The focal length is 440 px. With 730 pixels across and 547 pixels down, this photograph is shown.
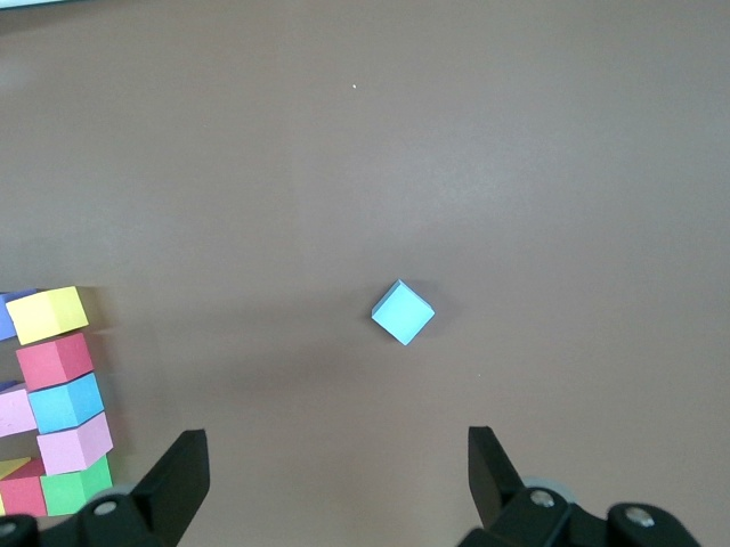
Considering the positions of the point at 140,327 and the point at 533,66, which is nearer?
the point at 533,66

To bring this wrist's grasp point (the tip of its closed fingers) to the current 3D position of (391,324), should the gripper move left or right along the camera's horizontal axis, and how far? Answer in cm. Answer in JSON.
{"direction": "right", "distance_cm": 4.3}

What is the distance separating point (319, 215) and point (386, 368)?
24.4 cm

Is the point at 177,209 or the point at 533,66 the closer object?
the point at 533,66

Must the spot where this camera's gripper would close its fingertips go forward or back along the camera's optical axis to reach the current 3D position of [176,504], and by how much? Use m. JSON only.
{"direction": "back", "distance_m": 0.039}

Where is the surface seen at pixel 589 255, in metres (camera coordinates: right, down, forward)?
(0.315, -0.028, 0.625)

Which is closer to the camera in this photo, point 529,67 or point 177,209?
point 529,67

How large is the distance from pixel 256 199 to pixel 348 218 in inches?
5.35

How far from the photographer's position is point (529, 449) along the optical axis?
65.9cm

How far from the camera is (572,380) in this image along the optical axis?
64.5 centimetres

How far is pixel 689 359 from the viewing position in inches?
24.98

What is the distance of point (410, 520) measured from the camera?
26.74 inches

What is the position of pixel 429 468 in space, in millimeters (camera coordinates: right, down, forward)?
(94, 295, 669)

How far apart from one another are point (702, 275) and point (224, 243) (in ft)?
2.252

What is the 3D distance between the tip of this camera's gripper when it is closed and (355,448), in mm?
546

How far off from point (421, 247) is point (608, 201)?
0.270 meters

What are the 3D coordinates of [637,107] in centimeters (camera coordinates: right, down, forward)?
(37.0, -23.1, 60.1)

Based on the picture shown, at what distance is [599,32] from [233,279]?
2.018 feet

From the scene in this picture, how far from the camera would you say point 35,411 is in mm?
620

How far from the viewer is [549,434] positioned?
0.655 meters

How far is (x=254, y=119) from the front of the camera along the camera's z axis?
62.3cm

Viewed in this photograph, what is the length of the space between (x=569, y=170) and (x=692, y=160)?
168 millimetres

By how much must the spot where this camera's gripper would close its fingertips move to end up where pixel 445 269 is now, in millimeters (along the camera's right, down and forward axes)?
(122, -68, 472)

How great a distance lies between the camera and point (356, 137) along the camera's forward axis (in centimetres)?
62.1

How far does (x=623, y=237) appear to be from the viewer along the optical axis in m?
0.620
